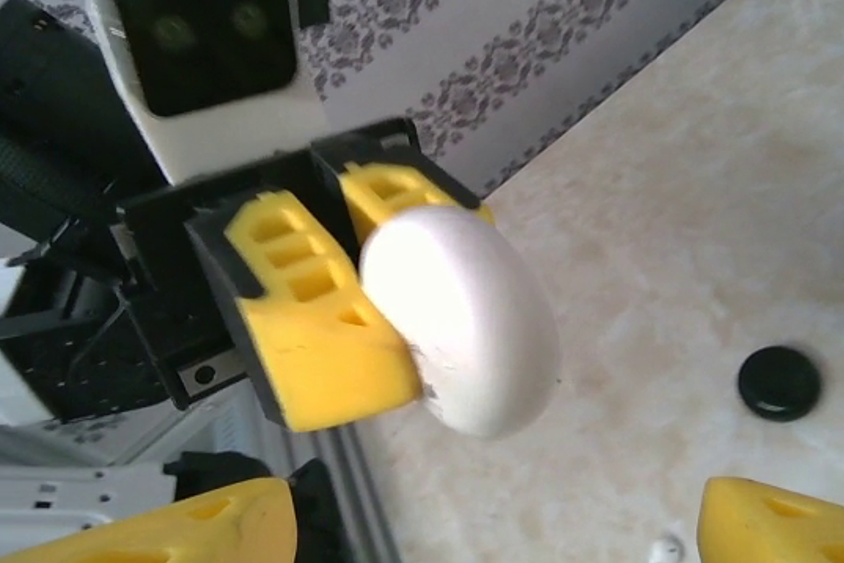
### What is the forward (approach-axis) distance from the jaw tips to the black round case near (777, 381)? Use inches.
Roughly 9.5 in.

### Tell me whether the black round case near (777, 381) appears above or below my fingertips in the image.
In the image, the black round case near (777, 381) is above the fingertips.

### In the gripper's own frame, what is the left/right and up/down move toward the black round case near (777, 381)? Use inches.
Shift 6.9 in to the right and 5.9 in down.

